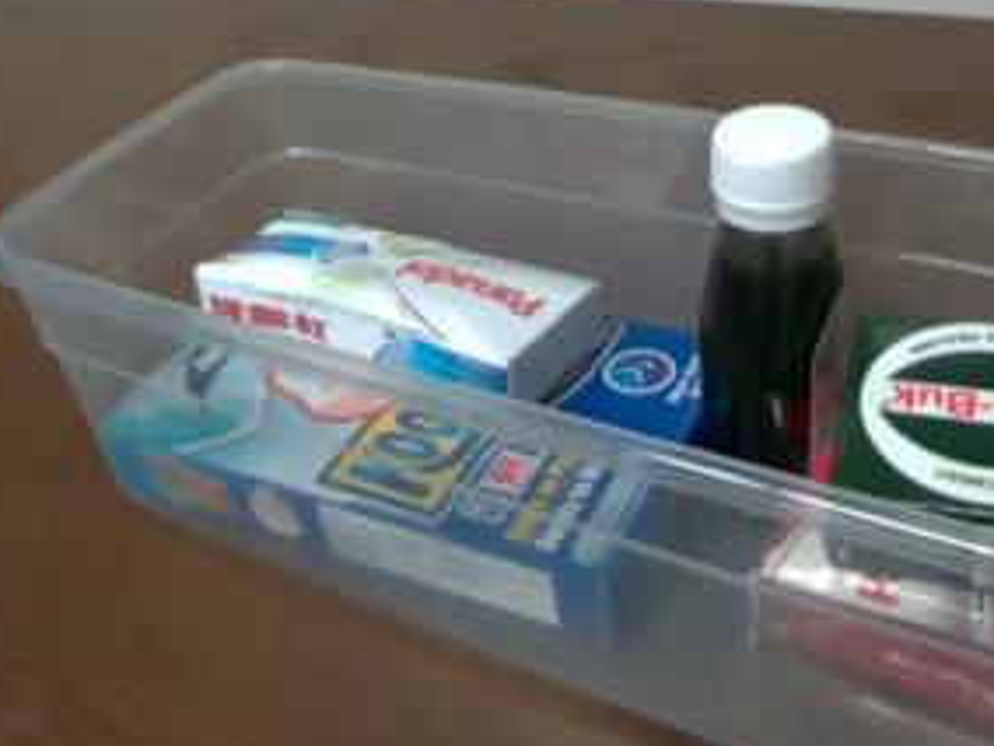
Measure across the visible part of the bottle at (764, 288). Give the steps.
True span ≈ 3.3 cm
Edges: (710, 285), (839, 293)
Span in the image = √((839 − 710)² + (293 − 285)²) = 129 px
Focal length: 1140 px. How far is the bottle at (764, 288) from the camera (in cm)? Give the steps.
Distance = focal length × true span ÷ span in the image = 1140 × 3.3 ÷ 129 = 29.2 cm
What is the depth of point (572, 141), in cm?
34.7
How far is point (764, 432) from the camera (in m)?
0.296
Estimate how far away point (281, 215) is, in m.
0.408
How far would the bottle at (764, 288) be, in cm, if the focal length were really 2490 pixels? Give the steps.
Distance = focal length × true span ÷ span in the image = 2490 × 3.3 ÷ 129 = 63.7 cm
